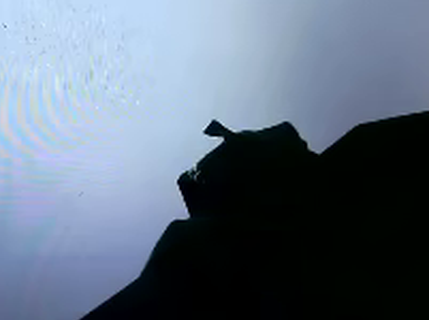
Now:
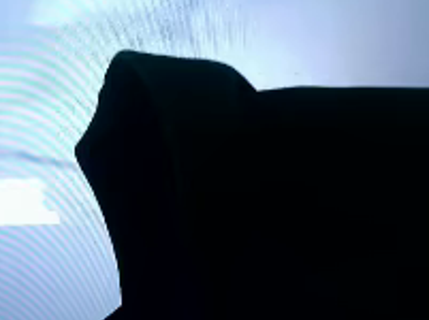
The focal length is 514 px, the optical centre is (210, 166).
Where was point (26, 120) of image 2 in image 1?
out of view
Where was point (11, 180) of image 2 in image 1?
out of view
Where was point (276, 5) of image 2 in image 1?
out of view
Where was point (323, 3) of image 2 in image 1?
out of view
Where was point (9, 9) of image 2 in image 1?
out of view
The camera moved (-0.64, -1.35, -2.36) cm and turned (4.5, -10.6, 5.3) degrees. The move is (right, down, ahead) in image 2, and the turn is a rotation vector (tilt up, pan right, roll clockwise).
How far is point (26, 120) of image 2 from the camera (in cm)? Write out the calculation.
In image 1: out of view, so can't triangulate
Depth ~ 23.1 cm
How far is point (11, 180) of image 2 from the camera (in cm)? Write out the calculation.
In image 1: out of view, so can't triangulate
Depth ~ 23.6 cm
